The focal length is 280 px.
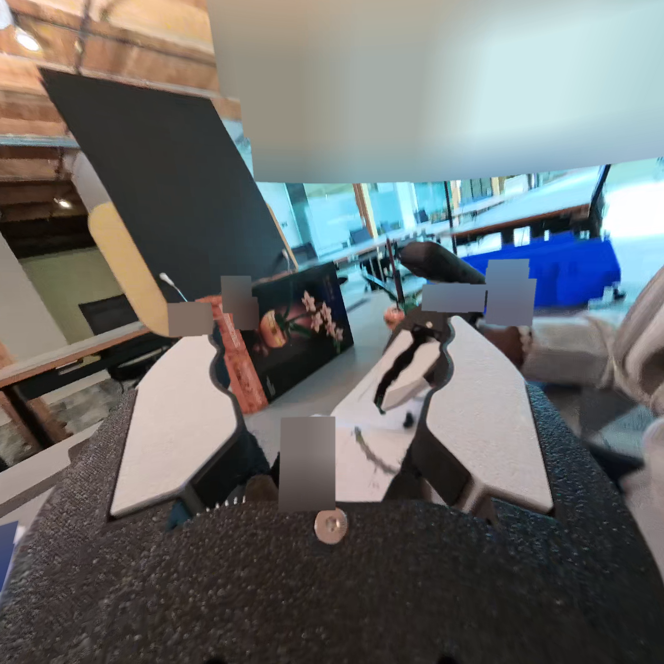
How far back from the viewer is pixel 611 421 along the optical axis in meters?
0.255

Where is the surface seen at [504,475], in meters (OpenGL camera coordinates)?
(0.037, -0.031, -0.060)

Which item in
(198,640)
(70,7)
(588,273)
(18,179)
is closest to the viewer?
(198,640)

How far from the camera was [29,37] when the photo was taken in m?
2.463

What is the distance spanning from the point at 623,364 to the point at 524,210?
6.643 feet

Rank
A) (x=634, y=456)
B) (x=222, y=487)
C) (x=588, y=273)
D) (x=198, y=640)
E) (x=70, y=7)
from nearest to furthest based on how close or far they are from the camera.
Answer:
(x=198, y=640), (x=222, y=487), (x=634, y=456), (x=588, y=273), (x=70, y=7)

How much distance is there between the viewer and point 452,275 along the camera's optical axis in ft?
0.889

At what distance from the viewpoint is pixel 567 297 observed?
19.06 inches

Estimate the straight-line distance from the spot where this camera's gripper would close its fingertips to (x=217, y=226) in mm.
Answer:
500

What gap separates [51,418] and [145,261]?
8.211ft

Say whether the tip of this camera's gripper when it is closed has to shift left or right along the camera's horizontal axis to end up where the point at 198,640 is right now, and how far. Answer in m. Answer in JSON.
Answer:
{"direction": "left", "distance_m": 0.019}

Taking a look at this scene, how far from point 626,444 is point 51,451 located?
0.822 m

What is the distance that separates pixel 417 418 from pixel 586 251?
398 millimetres

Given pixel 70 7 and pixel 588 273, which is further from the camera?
pixel 70 7

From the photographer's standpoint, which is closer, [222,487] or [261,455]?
[222,487]

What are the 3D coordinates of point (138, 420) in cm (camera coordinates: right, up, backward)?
(-5.2, -2.4, -7.5)

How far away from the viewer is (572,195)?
178.5cm

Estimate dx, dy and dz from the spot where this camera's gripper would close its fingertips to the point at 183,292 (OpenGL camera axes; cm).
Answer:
(-25.4, 5.9, -33.2)

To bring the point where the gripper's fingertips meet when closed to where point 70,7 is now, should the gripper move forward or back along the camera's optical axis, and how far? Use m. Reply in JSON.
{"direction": "forward", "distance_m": 2.027}

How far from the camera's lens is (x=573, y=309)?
0.488 meters

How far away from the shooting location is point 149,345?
5.434 feet

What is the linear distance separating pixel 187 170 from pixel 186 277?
22.1cm

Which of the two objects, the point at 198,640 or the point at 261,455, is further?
the point at 261,455

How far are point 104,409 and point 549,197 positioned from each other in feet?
14.068

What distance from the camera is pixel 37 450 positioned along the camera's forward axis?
4.978ft

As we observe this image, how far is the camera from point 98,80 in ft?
1.550

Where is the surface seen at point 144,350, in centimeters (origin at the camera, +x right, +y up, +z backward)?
(-111.7, -11.0, -165.9)
